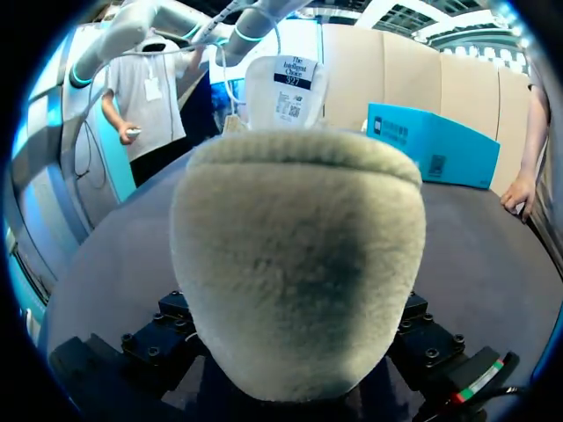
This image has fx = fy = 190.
Operator: camera to the surface at (240, 264) distance pls
Robot: 1.5 inches
Operator: what is distance of the surface at (155, 230) to the camera
Robot: 7.9 inches
Operator: Kindly provide the distance between the surface at (240, 264) and the surface at (255, 92).
Robot: 5.4 inches
Operator: What's the depth to the surface at (255, 92)?
Robot: 4.8 inches
Operator: Tell me if the surface at (146, 292) is farther away than the surface at (414, 128). Reply YES or NO.
Robot: NO
Operator: What is the true 3D distance from the surface at (326, 317) to the surface at (146, 292)?
Robot: 7.0 inches
Operator: Estimate the real-world distance between the surface at (414, 128) and the surface at (155, 230).
Robot: 19.5 inches
Operator: Find the depth of the surface at (436, 202).
Robot: 9.4 inches
